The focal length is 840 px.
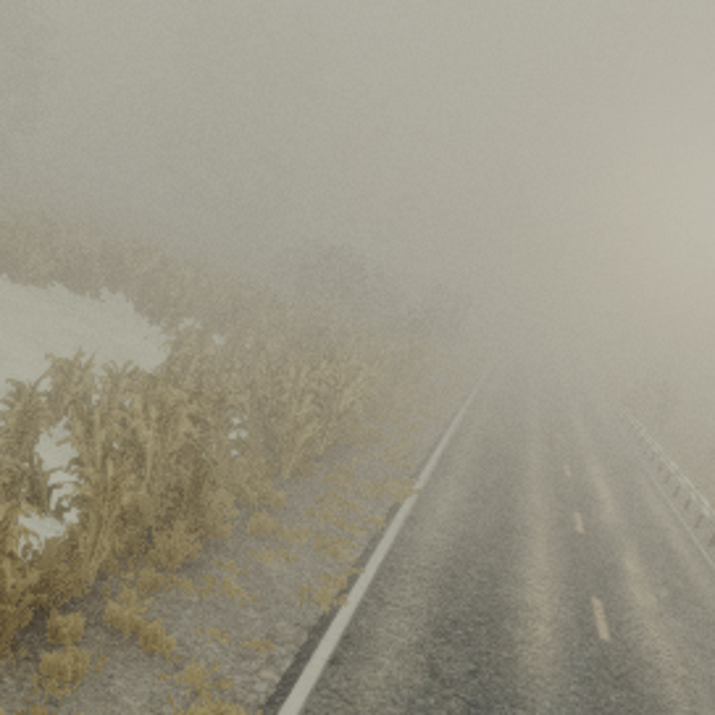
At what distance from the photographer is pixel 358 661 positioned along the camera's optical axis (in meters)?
9.19

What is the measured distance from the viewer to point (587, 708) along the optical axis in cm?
970

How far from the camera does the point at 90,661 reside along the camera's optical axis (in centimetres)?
786

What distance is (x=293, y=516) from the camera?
1358 centimetres

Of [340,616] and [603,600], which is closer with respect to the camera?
[340,616]

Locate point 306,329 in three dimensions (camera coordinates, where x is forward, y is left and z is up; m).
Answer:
(30.71, 1.79, 0.82)

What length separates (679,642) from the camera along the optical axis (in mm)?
13143

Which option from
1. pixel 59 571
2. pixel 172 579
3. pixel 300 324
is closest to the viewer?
pixel 59 571

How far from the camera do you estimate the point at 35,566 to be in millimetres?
8445

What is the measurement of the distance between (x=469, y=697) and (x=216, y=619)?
9.85 ft

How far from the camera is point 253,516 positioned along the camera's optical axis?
12.5 metres

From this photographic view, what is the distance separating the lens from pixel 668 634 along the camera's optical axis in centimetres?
1334

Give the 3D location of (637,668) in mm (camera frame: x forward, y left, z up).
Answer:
(11422, -3995, -4471)

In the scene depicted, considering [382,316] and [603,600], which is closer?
[603,600]

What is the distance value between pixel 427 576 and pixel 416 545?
51.9 inches

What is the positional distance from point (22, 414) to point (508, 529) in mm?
9053

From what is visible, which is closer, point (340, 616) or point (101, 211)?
point (340, 616)

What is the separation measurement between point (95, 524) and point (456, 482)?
10824 mm

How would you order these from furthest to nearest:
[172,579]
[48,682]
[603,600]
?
[603,600]
[172,579]
[48,682]
